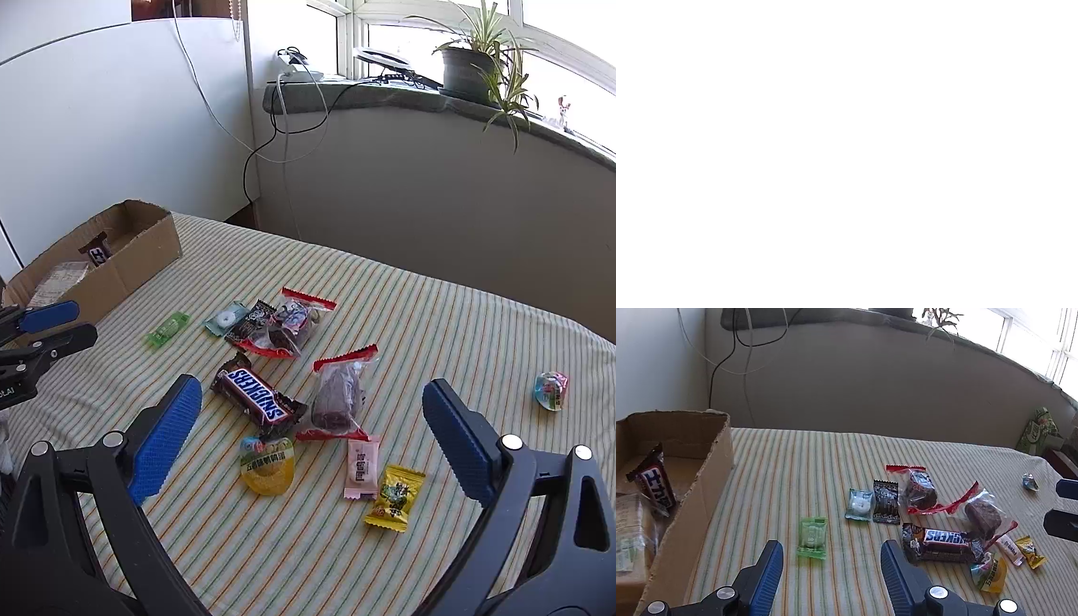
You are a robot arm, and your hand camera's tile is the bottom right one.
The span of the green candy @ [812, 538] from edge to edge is 0.023 m.
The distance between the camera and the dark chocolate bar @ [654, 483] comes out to 0.162 m.
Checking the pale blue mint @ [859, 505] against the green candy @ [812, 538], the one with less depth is the green candy.
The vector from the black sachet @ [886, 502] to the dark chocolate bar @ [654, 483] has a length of 0.217 m.
